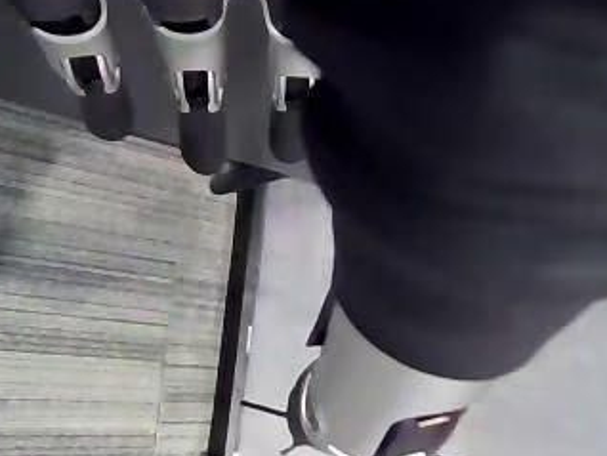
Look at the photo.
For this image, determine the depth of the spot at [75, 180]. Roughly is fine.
63 centimetres.
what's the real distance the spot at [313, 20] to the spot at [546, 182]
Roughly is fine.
3 centimetres.
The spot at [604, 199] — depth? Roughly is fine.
7 centimetres.
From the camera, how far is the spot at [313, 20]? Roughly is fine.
7 centimetres.
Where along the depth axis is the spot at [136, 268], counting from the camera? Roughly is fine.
66 centimetres.
